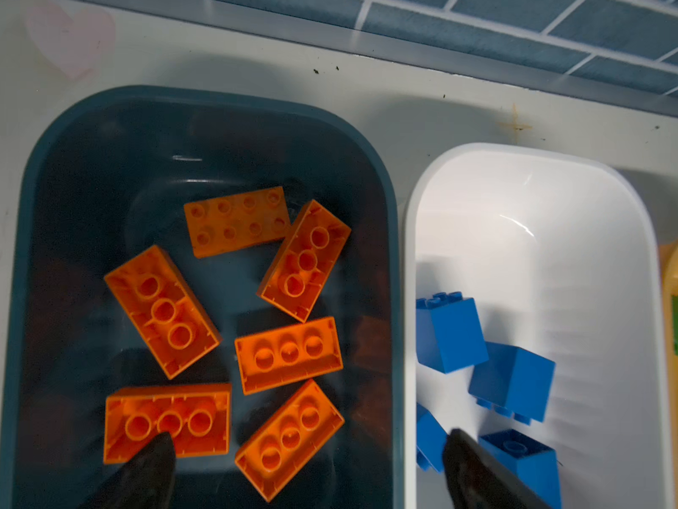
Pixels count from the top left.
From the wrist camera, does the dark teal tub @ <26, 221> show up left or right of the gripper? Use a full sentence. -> Relative to the gripper, the dark teal tub @ <26, 221> is on the left.
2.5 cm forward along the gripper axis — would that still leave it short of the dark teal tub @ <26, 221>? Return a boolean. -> True
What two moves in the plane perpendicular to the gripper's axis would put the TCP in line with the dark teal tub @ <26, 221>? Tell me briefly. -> Move 11.1 cm left and 5.5 cm up.
